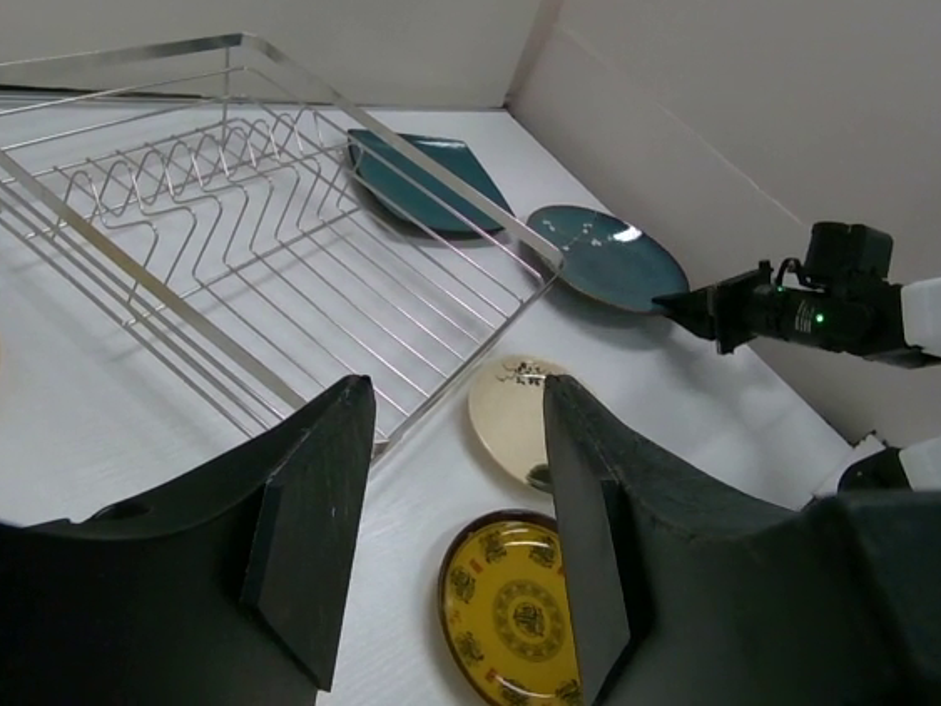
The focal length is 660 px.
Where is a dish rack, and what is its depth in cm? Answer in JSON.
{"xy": [199, 203], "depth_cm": 61.8}
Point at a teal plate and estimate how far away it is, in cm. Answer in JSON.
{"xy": [615, 263], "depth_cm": 82.2}
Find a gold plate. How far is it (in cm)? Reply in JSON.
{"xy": [503, 609], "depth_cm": 44.2}
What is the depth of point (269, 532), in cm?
7.8
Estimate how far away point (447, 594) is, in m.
0.429
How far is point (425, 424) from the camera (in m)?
0.541
